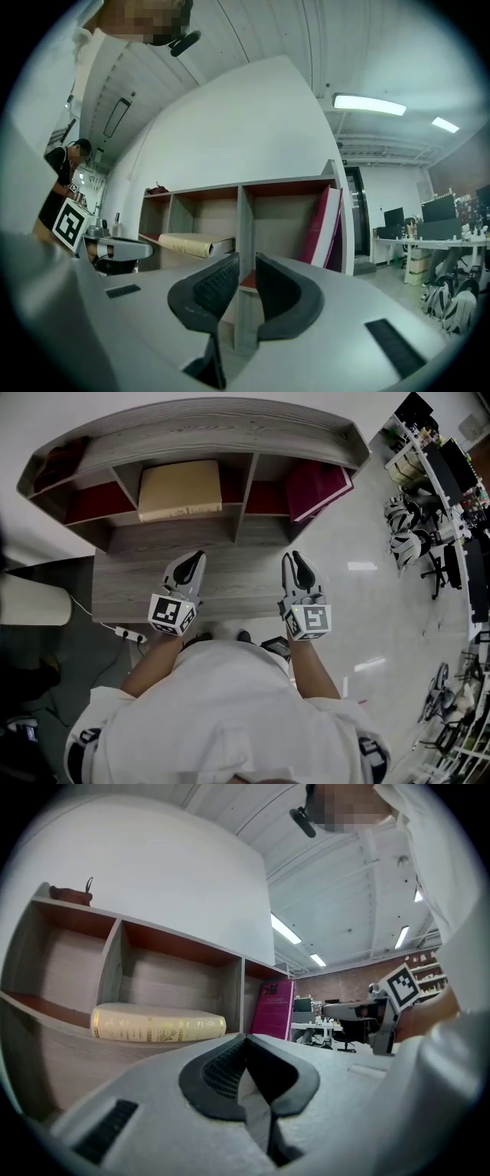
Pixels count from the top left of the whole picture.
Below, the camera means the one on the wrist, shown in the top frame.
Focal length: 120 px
Looking at the spot at [175, 130] and the magenta book at [325, 226], the one further back is the spot at [175, 130].
The distance between the lens and the spot at [348, 178] is 2454 millimetres.
In the real scene, the spot at [185, 100] and the magenta book at [325, 226] are separated by 1723 millimetres, point to point.
The extra depth of the spot at [207, 208] over the spot at [237, 242] is 222 millimetres.
